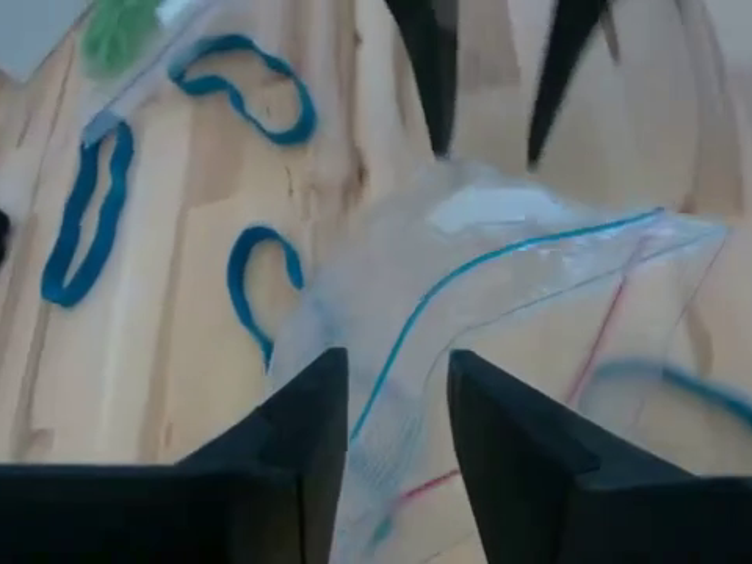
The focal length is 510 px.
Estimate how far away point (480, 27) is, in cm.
29.7
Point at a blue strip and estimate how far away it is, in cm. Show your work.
Pixel: (204, 85)
Edges: (235, 110), (267, 54)
Apparent span = sqrt((267 - 235)^2 + (110 - 54)^2) = 64 px
Physical span: about 4.8 cm
Distance = focal length * physical span / apparent span = 510 * 4.8 / 64 = 38.2 cm
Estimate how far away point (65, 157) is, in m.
0.429
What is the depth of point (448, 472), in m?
0.216
